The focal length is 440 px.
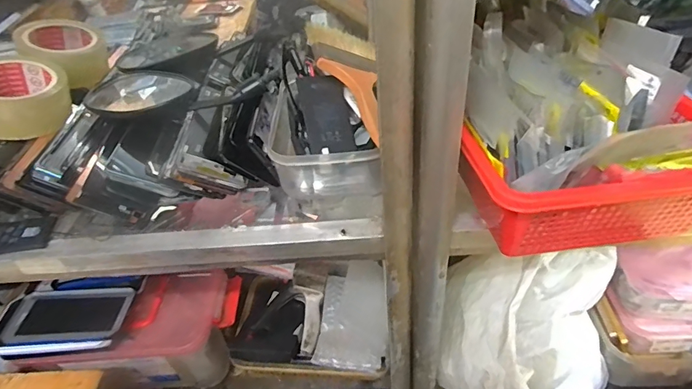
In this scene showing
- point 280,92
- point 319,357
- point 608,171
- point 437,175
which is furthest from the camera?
point 319,357

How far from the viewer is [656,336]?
65.7 centimetres

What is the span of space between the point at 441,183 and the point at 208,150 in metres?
0.25

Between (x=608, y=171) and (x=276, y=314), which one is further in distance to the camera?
(x=276, y=314)

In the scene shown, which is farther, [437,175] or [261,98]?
[261,98]

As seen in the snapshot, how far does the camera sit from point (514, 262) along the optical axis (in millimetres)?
551

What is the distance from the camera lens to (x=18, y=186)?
1.536 feet

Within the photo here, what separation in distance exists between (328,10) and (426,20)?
286 mm

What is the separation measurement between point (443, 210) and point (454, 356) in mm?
258

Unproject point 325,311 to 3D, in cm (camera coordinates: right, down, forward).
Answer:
(-3.3, 18.3, 69.6)

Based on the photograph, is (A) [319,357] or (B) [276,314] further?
(B) [276,314]

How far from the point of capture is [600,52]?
0.41 m

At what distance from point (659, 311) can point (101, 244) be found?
2.365ft

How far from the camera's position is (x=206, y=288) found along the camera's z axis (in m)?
0.71

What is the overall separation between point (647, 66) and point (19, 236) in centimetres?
61.5

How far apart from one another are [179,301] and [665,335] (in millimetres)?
728

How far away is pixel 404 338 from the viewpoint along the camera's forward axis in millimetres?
549

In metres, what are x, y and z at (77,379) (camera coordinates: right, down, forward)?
(-0.353, 0.243, 0.574)

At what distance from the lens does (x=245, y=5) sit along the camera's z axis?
66.34 inches

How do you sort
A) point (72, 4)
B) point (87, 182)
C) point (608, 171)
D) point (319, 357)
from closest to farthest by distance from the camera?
point (608, 171) < point (87, 182) < point (319, 357) < point (72, 4)

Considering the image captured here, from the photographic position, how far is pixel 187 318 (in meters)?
0.67

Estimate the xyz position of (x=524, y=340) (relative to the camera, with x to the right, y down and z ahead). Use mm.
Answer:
(227, 186, 572)

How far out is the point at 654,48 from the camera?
0.37m
